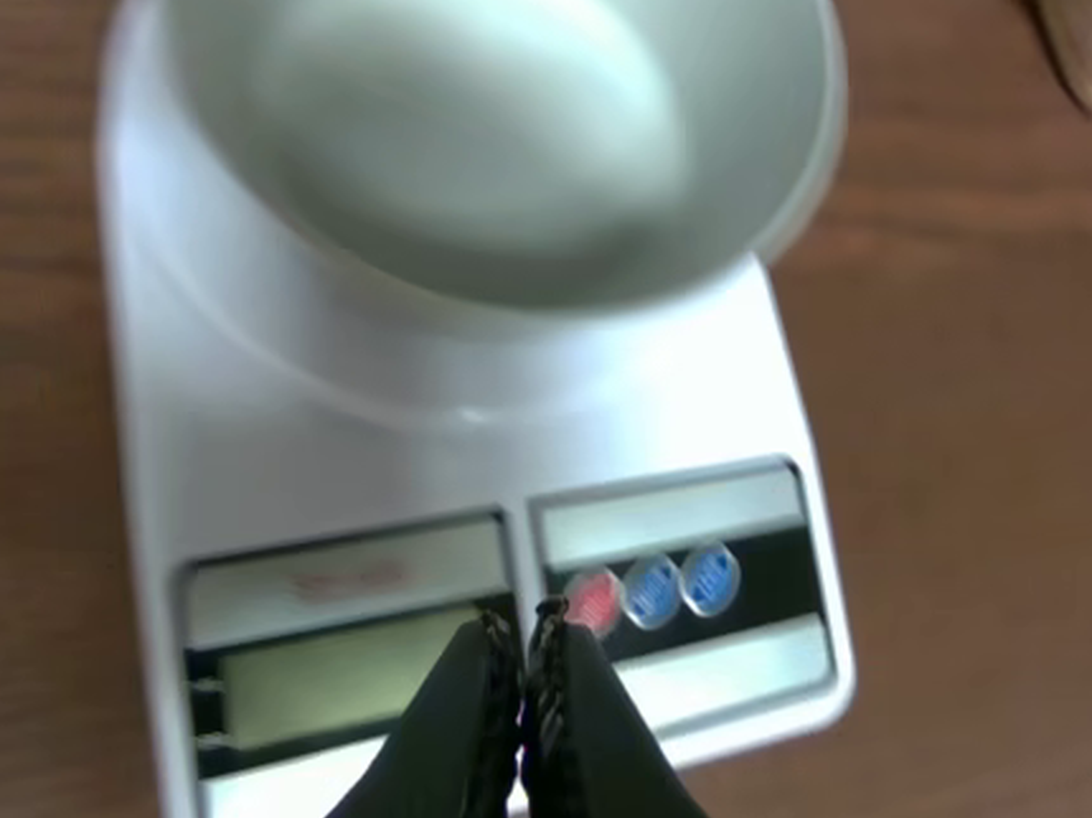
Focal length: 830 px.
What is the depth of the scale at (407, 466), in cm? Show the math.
True size ≈ 15.0 cm
Edge pixels: (122, 419), (780, 339)
Size in pixels = √((780 − 122)² + (419 − 339)²) = 663 px
Distance from the camera = focal length × true size ÷ size in pixels = 830 × 15.0 ÷ 663 = 18.8 cm
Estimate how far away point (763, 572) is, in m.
0.193
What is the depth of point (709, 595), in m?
0.188
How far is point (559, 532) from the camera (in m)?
0.181
